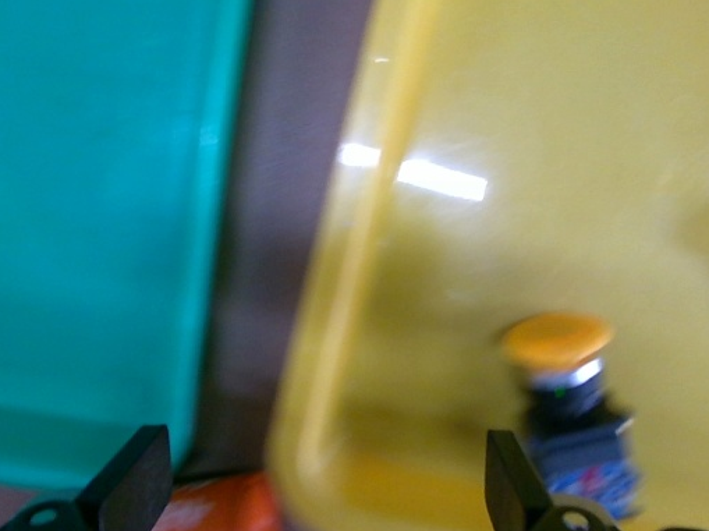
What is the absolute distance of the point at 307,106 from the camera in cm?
22.2

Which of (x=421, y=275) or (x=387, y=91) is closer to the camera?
(x=387, y=91)

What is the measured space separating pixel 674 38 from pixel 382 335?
173 mm

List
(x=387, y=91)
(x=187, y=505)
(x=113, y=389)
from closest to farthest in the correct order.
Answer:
1. (x=387, y=91)
2. (x=187, y=505)
3. (x=113, y=389)

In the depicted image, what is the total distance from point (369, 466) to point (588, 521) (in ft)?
0.440

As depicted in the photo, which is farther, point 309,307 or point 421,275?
point 421,275

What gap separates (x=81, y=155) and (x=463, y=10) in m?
0.169

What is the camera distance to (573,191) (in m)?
0.221

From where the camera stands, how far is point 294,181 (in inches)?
8.87

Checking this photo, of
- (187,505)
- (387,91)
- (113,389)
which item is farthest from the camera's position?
(113,389)

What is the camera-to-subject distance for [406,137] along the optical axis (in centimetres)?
21.6

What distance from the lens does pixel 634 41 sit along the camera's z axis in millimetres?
214

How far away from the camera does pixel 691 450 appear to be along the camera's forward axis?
23.2cm

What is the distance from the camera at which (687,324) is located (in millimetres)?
226

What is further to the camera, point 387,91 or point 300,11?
point 300,11

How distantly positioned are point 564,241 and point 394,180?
7.6 centimetres

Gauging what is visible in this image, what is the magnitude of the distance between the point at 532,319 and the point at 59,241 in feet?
0.665

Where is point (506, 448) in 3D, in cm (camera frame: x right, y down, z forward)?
(3.8, 4.5, 13.5)

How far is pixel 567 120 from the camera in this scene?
8.60 inches

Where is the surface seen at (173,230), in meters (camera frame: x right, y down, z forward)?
(-0.076, -0.015, 0.228)

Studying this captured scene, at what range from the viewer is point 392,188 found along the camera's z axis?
8.68 inches

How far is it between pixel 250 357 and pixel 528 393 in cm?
11.7

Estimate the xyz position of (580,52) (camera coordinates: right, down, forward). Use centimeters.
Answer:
(9.3, -8.8, 21.5)
